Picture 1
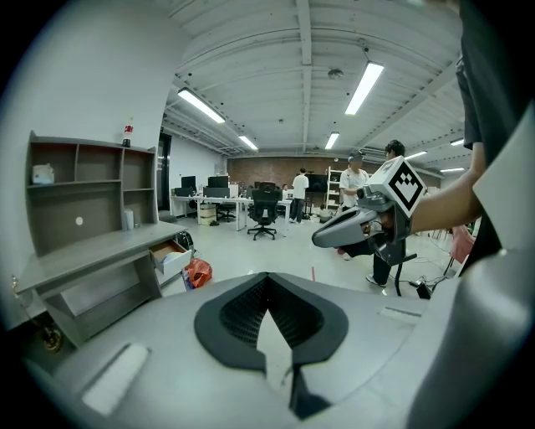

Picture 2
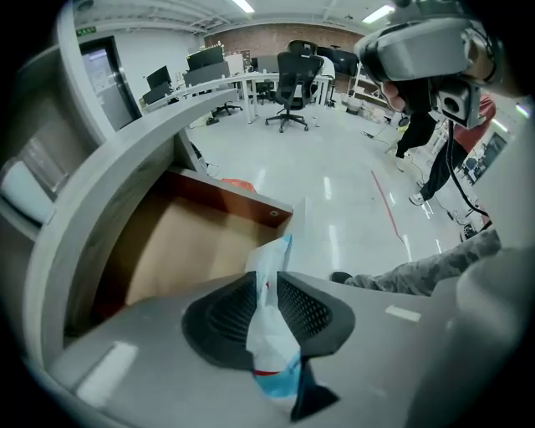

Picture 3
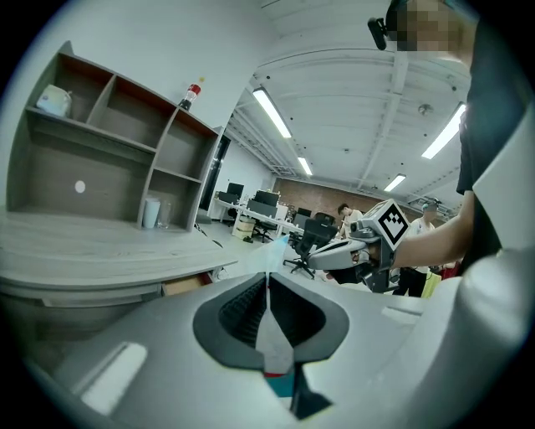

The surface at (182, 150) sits 0.57 metres from the camera.
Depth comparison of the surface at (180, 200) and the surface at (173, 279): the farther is the surface at (180, 200).
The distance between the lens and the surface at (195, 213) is 0.63 metres.
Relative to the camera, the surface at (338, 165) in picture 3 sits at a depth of 3.52 metres.
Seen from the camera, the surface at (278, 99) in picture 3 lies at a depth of 1.87 metres.
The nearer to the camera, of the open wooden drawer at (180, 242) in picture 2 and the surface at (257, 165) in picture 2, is the open wooden drawer at (180, 242) in picture 2.
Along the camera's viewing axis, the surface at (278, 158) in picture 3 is 4.28 metres out.
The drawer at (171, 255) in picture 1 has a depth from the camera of 0.58 metres.
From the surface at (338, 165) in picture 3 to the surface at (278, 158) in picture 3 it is 2.03 metres.
